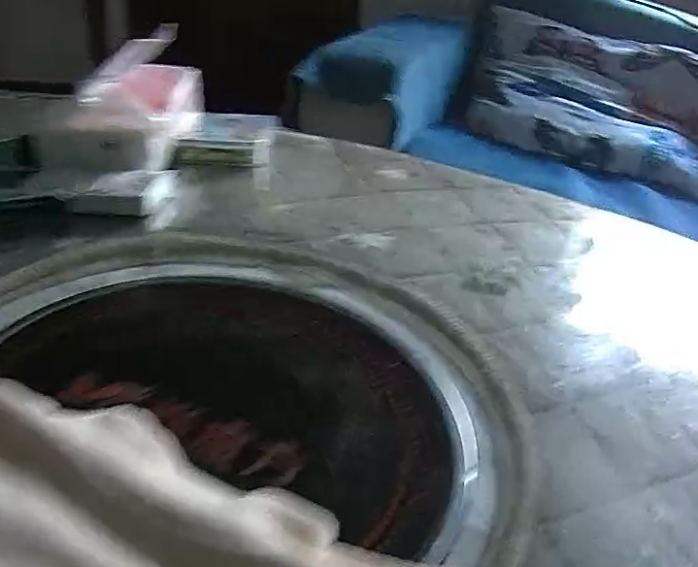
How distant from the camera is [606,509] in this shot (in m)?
0.272

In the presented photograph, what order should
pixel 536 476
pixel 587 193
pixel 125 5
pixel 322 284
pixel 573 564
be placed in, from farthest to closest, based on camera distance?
pixel 125 5 → pixel 587 193 → pixel 322 284 → pixel 536 476 → pixel 573 564

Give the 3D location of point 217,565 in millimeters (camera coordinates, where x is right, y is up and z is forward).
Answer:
(-35, -77, 185)

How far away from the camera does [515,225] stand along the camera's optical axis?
48.9 centimetres

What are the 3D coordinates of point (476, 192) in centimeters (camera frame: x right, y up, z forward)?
(9.4, 6.9, 53.2)

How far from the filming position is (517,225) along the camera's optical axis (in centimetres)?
49.2

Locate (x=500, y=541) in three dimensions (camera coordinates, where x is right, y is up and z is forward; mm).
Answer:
(58, -93, 253)

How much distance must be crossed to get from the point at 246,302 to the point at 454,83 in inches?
60.84

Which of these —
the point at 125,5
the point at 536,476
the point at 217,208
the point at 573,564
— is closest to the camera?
the point at 573,564

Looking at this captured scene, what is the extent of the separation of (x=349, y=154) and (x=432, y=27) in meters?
1.385

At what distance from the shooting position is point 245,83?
2517mm

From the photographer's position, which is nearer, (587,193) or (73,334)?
(73,334)

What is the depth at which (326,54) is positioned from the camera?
1430mm

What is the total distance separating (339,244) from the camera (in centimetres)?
44.0

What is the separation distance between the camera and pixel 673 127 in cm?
169.8

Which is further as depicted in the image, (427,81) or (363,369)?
(427,81)

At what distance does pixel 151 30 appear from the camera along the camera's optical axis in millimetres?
2583

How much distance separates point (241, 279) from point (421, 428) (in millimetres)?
143

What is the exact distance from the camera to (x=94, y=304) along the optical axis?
1.207 feet

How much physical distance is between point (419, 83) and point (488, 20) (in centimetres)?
52.8

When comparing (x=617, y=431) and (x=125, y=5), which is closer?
(x=617, y=431)

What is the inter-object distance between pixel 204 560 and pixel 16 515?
2.78 inches

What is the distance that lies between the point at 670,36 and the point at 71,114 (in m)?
1.740
